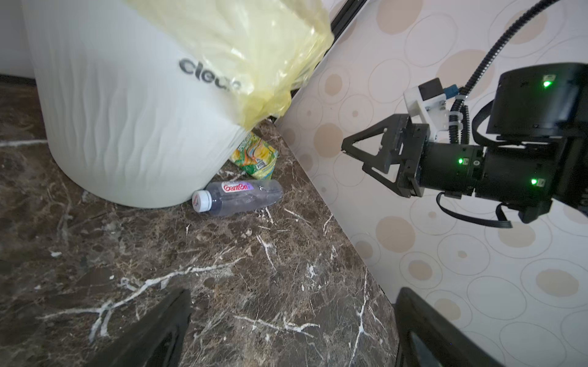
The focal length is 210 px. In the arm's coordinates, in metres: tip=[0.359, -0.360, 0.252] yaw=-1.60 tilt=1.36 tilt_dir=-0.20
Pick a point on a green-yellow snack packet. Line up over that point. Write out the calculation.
Green-yellow snack packet: pixel (254, 156)
Where the gripper would land: below the picture
Gap right in the picture ≈ 0.048 m
Gap up in the picture ≈ 0.362 m
Picture right, in the arm's axes = (cos(yaw), sin(yaw)) = (cos(-1.60), sin(-1.60)) = (-0.029, -1.000)
Picture up, in the arm's axes = (-sin(yaw), cos(yaw)) = (1.000, -0.029)
Move = gap right * picture right + gap up * picture up = 0.048 * (-0.029, -1.000) + 0.362 * (1.000, -0.029) = (0.361, -0.058) m
Goal = tip + move = (0.359, -0.360) + (0.361, -0.058) = (0.720, -0.418) m
Length of the move = sqrt(0.361^2 + (-0.058)^2) = 0.366 m
Lined up already (within 0.02 m)? 0.366 >= 0.02, so no
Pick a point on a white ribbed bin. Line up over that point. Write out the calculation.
White ribbed bin: pixel (144, 134)
Where the gripper would land: below the picture
Gap right in the picture ≈ -0.109 m
Gap up in the picture ≈ 0.141 m
Picture right, in the arm's axes = (cos(yaw), sin(yaw)) = (cos(-1.60), sin(-1.60)) = (-0.029, -1.000)
Picture up, in the arm's axes = (-sin(yaw), cos(yaw)) = (1.000, -0.029)
Move = gap right * picture right + gap up * picture up = -0.109 * (-0.029, -1.000) + 0.141 * (1.000, -0.029) = (0.144, 0.105) m
Goal = tip + move = (0.359, -0.360) + (0.144, 0.105) = (0.503, -0.255) m
Length of the move = sqrt(0.144^2 + 0.105^2) = 0.178 m
Lined up already (within 0.02 m)? 0.178 >= 0.02, so no
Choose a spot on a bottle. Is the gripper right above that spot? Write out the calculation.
Bottle: pixel (225, 198)
Where the gripper would land: below the picture
Gap right in the picture ≈ 0.008 m
Gap up in the picture ≈ 0.198 m
Picture right, in the arm's axes = (cos(yaw), sin(yaw)) = (cos(-1.60), sin(-1.60)) = (-0.029, -1.000)
Picture up, in the arm's axes = (-sin(yaw), cos(yaw)) = (1.000, -0.029)
Move = gap right * picture right + gap up * picture up = 0.008 * (-0.029, -1.000) + 0.198 * (1.000, -0.029) = (0.198, -0.014) m
Goal = tip + move = (0.359, -0.360) + (0.198, -0.014) = (0.557, -0.374) m
Length of the move = sqrt(0.198^2 + (-0.014)^2) = 0.198 m
Lined up (within 0.02 m)? 0.198 >= 0.02, so no
